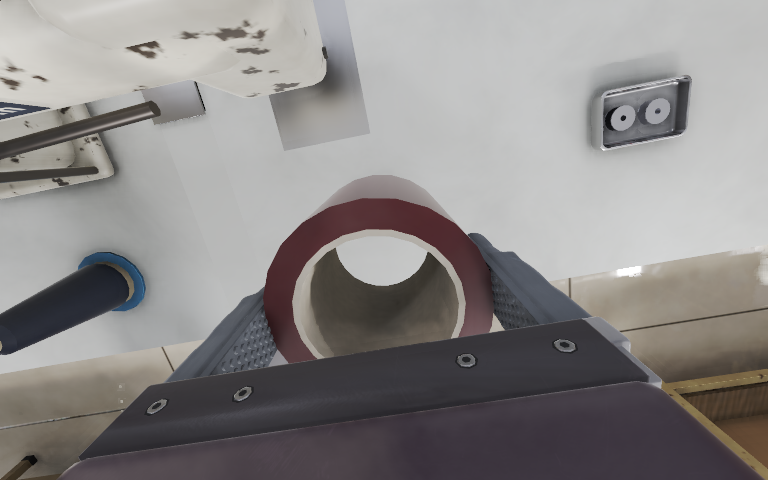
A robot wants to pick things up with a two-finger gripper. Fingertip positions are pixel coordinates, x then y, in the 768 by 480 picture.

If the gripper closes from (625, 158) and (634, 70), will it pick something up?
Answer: Yes

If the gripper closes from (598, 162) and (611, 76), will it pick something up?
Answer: Yes

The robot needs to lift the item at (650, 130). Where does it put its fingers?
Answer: [[632, 153], [636, 73]]

